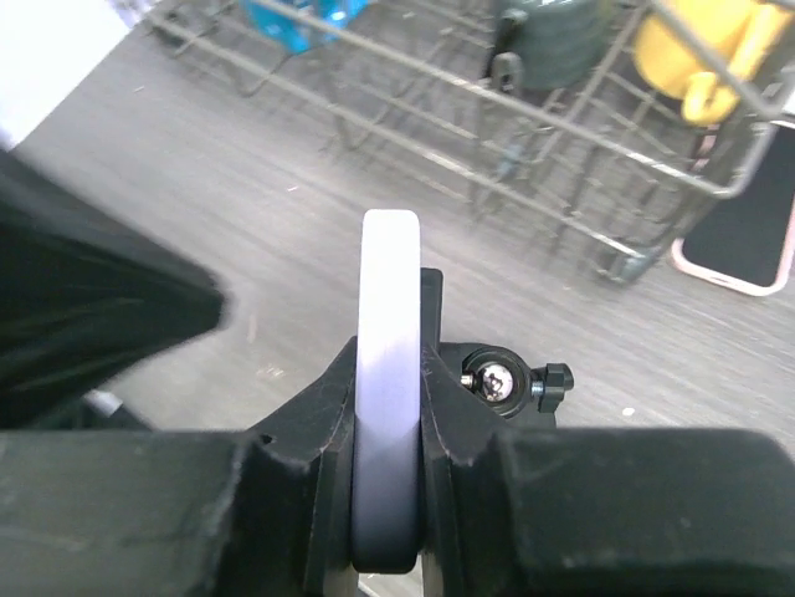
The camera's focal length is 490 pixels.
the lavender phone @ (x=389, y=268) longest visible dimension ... 69 millimetres
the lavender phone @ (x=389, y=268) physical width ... 12 millimetres
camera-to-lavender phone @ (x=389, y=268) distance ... 99 millimetres
